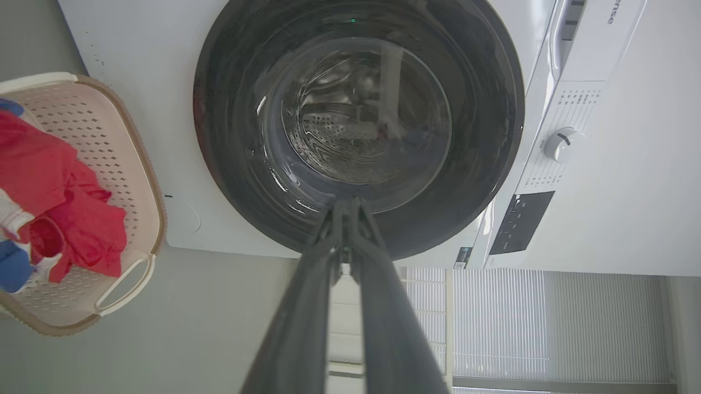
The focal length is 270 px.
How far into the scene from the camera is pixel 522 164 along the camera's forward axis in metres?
0.460

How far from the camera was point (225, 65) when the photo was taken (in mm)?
369

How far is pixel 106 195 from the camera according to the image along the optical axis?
1.385 feet

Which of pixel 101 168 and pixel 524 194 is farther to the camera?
pixel 524 194

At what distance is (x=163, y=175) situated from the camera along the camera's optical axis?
1.682 feet

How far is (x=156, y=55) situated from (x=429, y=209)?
1.666ft

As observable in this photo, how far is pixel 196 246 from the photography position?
0.613 m

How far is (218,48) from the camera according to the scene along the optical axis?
1.172 ft

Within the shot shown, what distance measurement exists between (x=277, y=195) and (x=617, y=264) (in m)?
0.795

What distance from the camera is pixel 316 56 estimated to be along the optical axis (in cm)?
40.3

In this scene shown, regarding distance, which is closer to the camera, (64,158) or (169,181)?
(64,158)

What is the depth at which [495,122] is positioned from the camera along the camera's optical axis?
1.267 feet

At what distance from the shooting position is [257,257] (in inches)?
24.55

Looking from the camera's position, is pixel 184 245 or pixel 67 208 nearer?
pixel 67 208

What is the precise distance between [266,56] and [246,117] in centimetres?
9.8

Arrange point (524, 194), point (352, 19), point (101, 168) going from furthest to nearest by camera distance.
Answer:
point (524, 194) → point (101, 168) → point (352, 19)

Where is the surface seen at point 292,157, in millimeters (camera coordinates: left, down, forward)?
(110, -61, 516)

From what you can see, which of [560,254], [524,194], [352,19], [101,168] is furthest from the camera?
[560,254]

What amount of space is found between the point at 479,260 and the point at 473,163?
260mm

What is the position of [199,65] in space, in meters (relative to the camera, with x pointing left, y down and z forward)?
(0.213, -0.176, 0.373)

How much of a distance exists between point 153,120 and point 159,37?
14.0 centimetres

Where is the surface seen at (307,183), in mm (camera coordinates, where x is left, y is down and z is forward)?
(85, -13, 541)

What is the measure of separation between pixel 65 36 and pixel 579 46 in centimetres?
79.7
